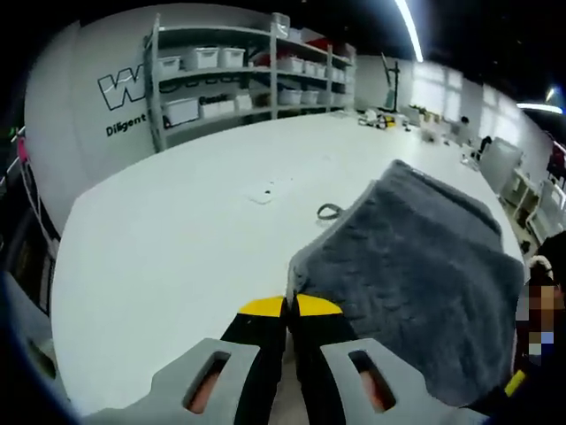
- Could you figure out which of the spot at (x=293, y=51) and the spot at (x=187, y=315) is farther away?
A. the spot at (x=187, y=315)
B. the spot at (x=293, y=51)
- B
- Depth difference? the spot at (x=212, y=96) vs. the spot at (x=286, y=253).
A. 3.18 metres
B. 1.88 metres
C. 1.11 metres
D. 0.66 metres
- B
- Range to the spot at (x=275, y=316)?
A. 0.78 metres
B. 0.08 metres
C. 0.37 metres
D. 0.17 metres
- B
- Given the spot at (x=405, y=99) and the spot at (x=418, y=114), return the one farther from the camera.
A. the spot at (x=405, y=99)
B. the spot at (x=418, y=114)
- A
